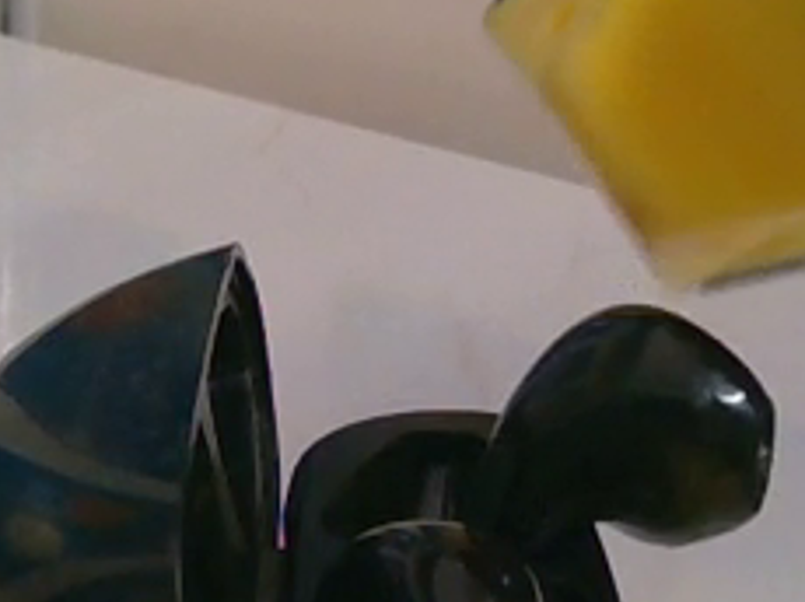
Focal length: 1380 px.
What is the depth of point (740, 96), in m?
0.111
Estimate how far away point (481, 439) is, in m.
0.094
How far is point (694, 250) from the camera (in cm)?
10.4
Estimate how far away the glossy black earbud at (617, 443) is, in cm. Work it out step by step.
True span ≈ 1.3 cm
Endpoints: (617, 309), (617, 523)
Span in pixels = 523 - 309 = 214 px
Distance = focal length · true span / span in pixels = 1380 · 1.3 / 214 = 8.4 cm
